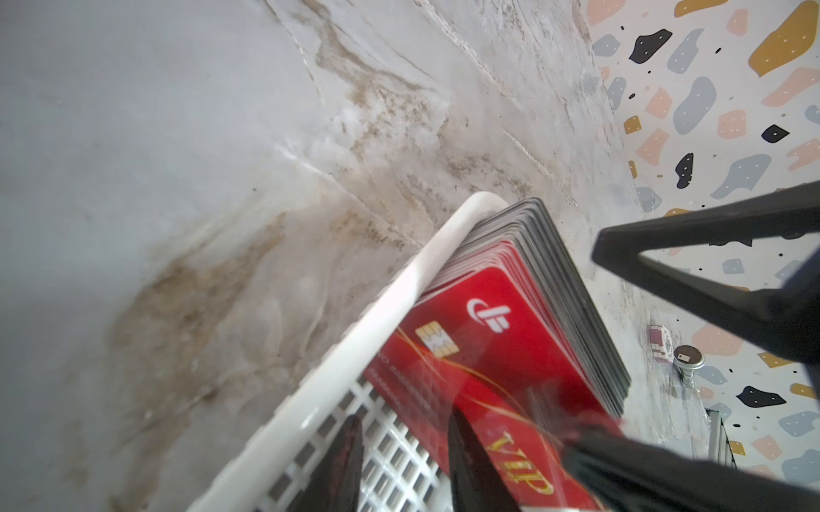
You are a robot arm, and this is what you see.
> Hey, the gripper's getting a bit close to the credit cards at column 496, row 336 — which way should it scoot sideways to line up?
right
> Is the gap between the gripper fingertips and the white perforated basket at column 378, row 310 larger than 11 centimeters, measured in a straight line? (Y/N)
N
